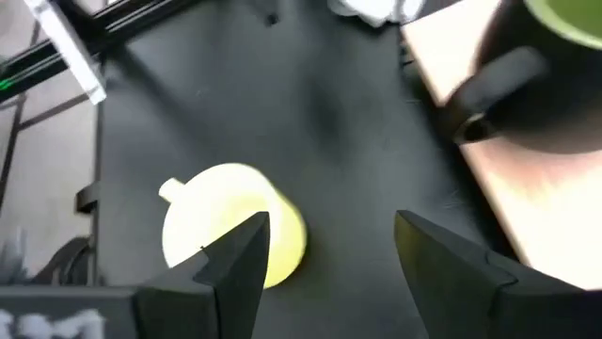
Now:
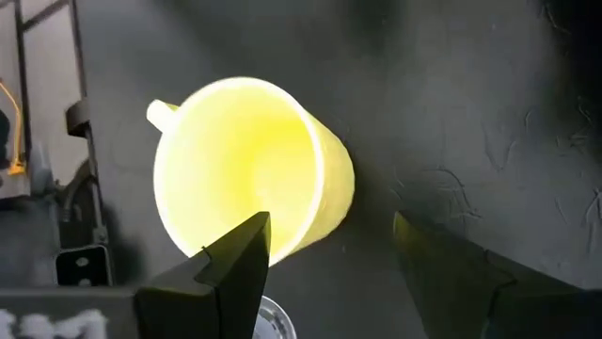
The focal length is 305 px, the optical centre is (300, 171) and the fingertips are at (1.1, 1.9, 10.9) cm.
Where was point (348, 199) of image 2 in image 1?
[301, 249]
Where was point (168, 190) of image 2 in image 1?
[174, 240]
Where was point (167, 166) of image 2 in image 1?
[174, 224]
